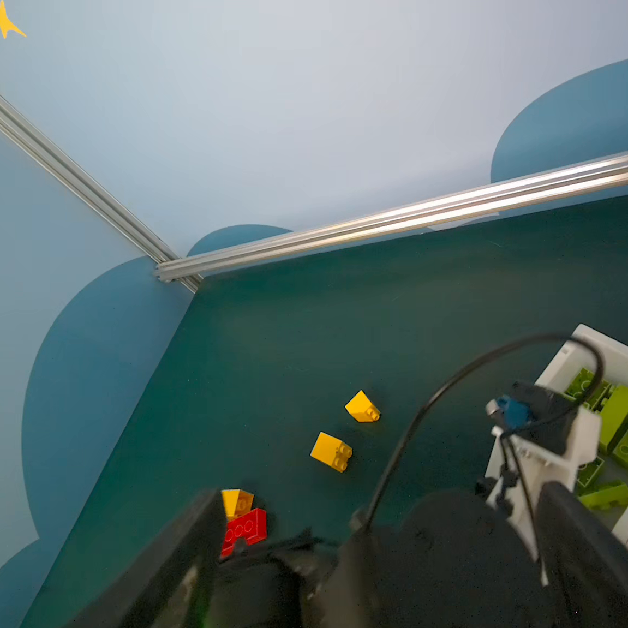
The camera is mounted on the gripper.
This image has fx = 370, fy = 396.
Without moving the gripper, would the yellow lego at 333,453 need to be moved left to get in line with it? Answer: no
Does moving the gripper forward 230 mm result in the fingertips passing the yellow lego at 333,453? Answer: no
